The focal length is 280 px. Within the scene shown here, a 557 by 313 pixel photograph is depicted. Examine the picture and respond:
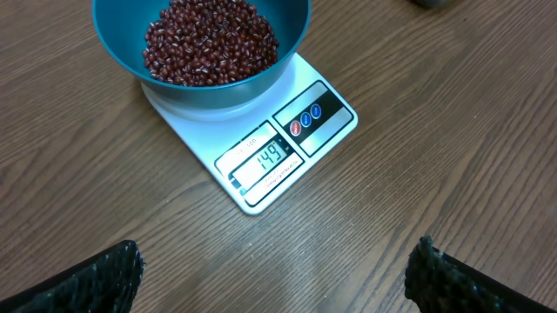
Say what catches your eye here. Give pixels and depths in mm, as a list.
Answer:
- display (265, 160): 267 mm
- white scale (200, 122): 267 mm

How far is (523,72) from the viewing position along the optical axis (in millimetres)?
347

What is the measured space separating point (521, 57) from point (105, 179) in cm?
50.3

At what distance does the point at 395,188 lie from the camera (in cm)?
28.5

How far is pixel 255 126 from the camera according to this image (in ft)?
0.899

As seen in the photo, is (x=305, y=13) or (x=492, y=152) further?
(x=492, y=152)

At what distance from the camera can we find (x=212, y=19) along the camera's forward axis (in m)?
0.272

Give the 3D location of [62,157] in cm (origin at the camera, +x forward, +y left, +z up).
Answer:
(27.2, 21.3, 0.0)

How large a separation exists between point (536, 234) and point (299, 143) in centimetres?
25.3

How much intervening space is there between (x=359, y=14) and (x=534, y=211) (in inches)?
11.69

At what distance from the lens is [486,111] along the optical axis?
32.4 centimetres

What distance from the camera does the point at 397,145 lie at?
0.301 m

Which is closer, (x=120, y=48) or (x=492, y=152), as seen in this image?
(x=120, y=48)

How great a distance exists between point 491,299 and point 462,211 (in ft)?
0.849

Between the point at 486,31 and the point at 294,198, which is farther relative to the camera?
the point at 486,31

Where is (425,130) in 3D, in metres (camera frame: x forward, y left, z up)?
(0.309, -0.159, 0.029)

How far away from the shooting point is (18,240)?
9.65 inches

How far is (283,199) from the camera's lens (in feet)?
0.896
